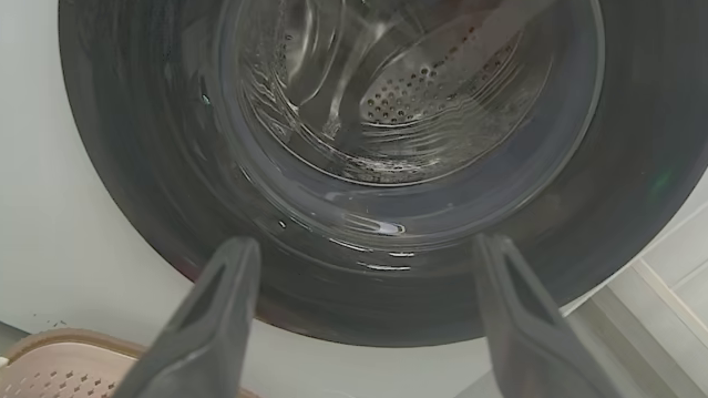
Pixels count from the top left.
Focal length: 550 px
Tell me if the spot at pixel (x=377, y=30) is nearer to the camera than 610mm. (yes/no)

yes

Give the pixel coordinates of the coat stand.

I'd need a view that shows the coat stand, and this one doesn't.

Depth reading at the white washing machine located at (x=6, y=184)? Answer in a sentence.

Along the camera's viewing axis, the white washing machine located at (x=6, y=184) is 491mm out.

